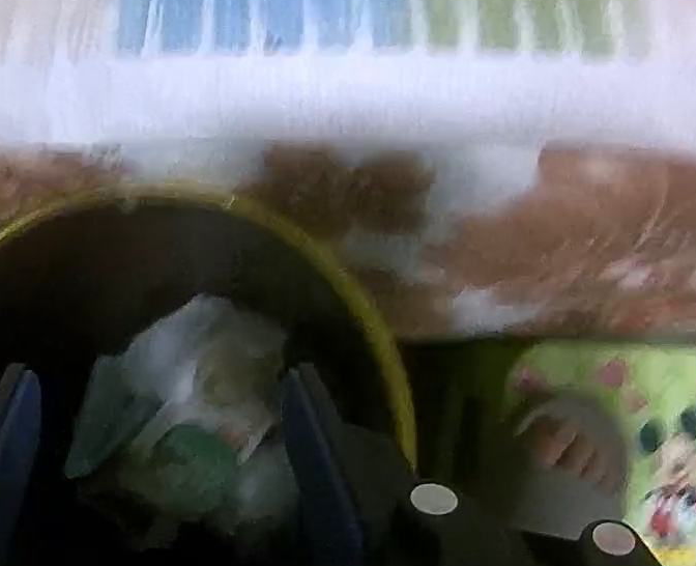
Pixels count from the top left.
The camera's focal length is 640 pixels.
[request] Report the depth value at the spot at pixel column 238, row 550.
Options: 17.3 cm | 11.4 cm | 26.3 cm | 39.9 cm
[reply] 39.9 cm
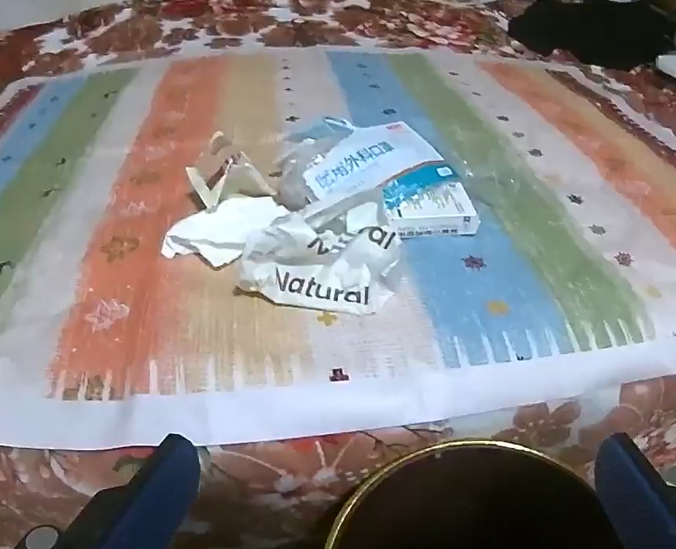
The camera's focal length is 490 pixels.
[request] Report the depth value at the spot at pixel column 18, row 443.
Options: 50.1 cm | 28.9 cm
[reply] 28.9 cm
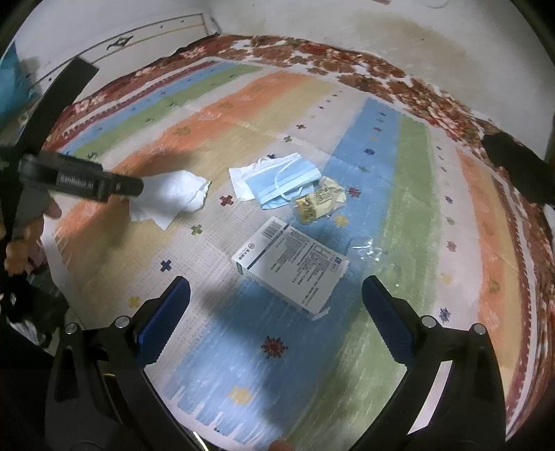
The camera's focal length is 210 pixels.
[request] Report the depth value at the spot at pixel column 366, row 285.
Options: 10.5 cm | 5.9 cm
[reply] 10.5 cm
